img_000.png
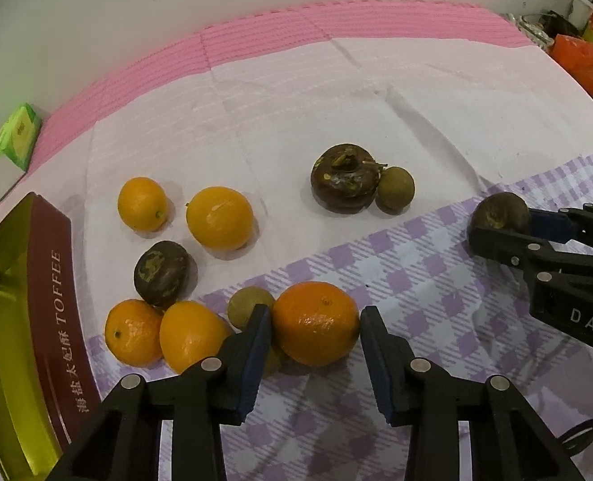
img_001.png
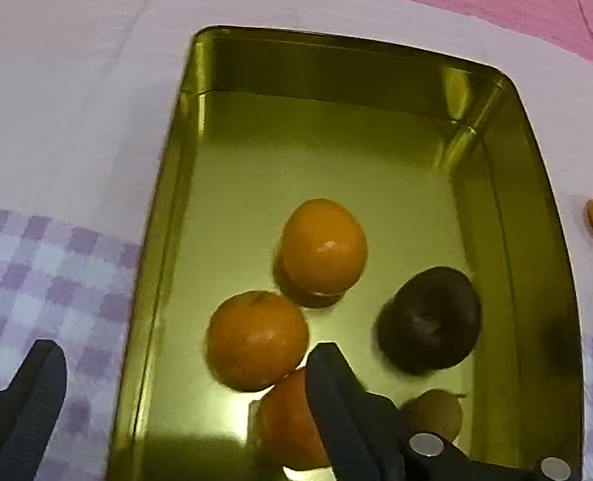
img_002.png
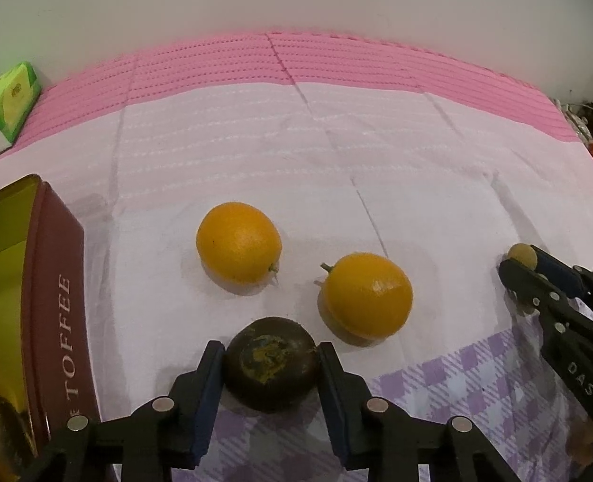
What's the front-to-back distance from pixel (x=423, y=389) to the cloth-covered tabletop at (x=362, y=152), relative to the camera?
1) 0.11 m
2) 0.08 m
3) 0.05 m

2

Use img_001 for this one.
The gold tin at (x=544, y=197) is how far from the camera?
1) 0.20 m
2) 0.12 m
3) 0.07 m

1

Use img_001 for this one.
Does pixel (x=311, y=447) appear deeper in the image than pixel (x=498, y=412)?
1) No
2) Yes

1

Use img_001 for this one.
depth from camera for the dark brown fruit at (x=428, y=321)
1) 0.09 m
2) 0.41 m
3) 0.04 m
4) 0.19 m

4

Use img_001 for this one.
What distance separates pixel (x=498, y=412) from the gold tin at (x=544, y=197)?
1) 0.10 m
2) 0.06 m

1

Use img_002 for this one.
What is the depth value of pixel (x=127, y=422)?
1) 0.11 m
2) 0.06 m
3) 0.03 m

2

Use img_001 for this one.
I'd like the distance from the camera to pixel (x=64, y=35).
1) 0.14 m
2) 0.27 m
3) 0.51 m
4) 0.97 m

2

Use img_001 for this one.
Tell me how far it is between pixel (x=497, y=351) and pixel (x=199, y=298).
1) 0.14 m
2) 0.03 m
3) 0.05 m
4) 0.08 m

1

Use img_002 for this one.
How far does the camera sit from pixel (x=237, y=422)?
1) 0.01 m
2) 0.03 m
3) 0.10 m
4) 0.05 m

3

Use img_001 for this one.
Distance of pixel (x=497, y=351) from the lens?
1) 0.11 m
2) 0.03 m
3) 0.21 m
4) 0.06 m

3

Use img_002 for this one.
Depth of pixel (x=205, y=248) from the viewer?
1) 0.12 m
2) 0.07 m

1

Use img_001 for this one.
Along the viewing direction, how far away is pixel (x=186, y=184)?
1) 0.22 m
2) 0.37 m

1

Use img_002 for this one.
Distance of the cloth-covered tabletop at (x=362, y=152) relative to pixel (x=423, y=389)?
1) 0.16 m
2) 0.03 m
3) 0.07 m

1

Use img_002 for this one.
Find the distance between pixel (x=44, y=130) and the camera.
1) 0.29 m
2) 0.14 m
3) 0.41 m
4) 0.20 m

4

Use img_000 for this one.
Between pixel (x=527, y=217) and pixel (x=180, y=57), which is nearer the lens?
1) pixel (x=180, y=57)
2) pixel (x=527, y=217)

2

